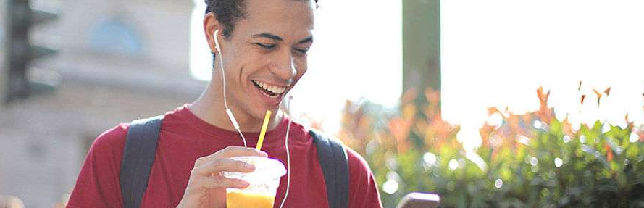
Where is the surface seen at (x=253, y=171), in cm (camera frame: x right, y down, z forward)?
(-14, 13, 252)

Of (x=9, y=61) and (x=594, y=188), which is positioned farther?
(x=9, y=61)

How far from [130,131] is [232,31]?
32 cm

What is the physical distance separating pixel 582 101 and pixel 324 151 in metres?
2.76

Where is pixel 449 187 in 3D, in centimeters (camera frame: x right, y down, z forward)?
(58, 38, 580)

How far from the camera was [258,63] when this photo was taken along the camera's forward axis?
276cm

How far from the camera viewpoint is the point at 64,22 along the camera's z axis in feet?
121

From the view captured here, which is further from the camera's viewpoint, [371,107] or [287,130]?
[371,107]

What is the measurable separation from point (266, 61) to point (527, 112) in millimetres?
3252

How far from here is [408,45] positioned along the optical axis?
8472 millimetres

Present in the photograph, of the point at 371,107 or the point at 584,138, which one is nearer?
the point at 584,138

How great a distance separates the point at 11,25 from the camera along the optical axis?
9.24 metres

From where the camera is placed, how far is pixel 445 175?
5.90 metres

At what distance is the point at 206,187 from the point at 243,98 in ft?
1.06

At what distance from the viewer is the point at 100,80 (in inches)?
1428

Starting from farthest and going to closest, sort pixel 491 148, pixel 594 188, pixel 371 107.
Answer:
pixel 371 107, pixel 491 148, pixel 594 188

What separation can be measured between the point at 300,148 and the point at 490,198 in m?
2.72

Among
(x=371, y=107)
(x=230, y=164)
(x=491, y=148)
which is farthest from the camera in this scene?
(x=371, y=107)

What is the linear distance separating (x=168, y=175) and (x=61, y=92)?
33062 mm

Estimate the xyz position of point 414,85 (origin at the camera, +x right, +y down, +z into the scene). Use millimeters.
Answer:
(607, -118, 8313)

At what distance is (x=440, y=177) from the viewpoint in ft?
19.4

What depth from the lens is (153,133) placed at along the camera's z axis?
283 cm

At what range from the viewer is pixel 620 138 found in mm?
5126
